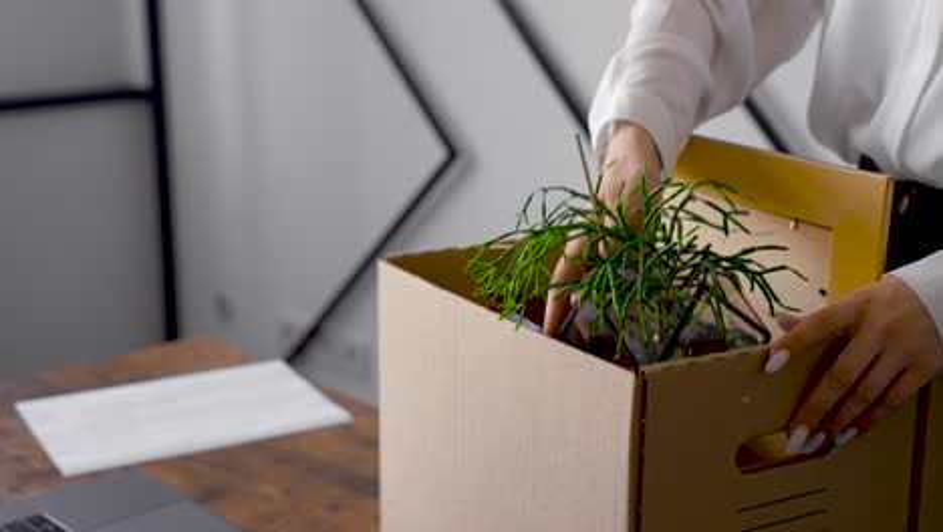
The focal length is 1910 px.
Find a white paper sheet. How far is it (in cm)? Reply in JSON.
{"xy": [174, 418], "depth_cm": 187.7}
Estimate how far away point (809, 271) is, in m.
1.437
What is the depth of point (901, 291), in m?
1.275
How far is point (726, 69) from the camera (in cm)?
169.7
